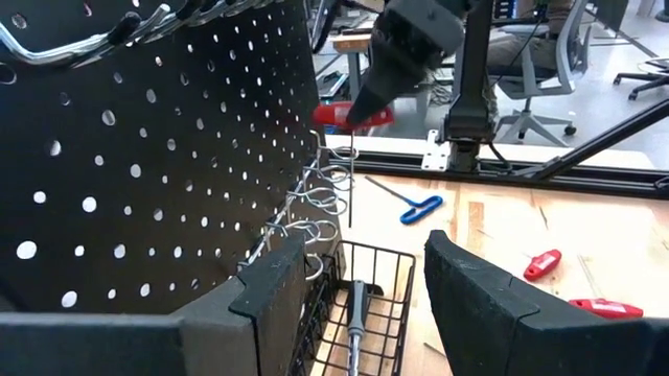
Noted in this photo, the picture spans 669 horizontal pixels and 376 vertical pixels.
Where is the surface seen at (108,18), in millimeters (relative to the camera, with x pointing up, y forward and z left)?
(68, 132, 90)

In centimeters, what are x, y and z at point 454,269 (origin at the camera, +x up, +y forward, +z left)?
(-1.9, 8.0, -2.8)

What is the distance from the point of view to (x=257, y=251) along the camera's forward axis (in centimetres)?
24.9

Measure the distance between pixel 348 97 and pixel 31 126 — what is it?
6.894 feet

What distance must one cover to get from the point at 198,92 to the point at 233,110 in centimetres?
3.6

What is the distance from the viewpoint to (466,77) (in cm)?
58.4

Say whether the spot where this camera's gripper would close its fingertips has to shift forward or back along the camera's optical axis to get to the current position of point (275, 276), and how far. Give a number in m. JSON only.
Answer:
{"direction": "back", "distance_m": 0.036}

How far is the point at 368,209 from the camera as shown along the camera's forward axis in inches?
25.94

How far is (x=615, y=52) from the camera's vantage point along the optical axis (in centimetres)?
357.8

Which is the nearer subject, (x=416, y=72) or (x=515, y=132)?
(x=416, y=72)

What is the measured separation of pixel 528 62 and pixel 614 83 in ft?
6.339

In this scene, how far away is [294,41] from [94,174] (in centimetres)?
22.3

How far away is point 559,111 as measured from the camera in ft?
8.448

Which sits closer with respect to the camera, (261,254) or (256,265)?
(256,265)

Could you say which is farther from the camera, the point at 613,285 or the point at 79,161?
the point at 613,285

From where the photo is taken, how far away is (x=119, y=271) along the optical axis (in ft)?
0.465

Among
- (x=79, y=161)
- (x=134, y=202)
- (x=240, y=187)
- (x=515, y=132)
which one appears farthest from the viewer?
(x=515, y=132)

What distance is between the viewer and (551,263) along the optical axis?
1.606 ft

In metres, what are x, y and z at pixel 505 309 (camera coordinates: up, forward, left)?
(-0.022, 0.061, -0.031)

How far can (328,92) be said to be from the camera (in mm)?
2182

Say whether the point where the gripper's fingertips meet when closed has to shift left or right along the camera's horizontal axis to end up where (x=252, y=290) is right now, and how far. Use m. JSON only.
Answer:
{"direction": "left", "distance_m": 0.027}

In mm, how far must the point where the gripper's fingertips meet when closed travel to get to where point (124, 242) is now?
107

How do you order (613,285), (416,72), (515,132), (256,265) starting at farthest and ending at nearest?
(515,132)
(613,285)
(416,72)
(256,265)

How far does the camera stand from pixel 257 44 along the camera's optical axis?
245 millimetres

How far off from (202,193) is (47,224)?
0.265 feet

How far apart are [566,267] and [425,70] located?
403mm

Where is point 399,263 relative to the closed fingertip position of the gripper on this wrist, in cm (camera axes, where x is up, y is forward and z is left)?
(-9.6, 42.3, -8.9)
